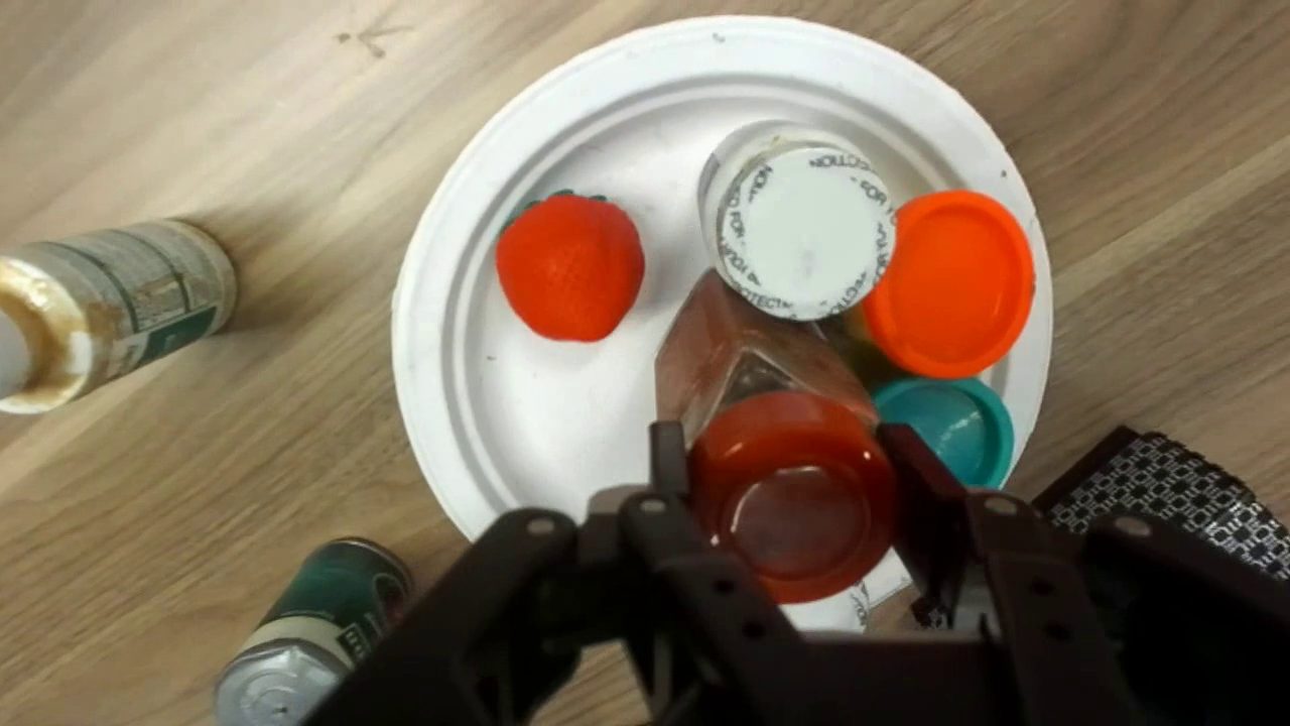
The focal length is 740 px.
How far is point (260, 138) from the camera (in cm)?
24.1
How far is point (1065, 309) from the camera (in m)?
0.261
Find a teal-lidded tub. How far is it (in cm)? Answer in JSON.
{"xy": [943, 430], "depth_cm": 22.1}
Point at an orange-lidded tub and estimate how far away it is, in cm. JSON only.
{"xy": [950, 285], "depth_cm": 19.9}
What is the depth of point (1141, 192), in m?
0.249
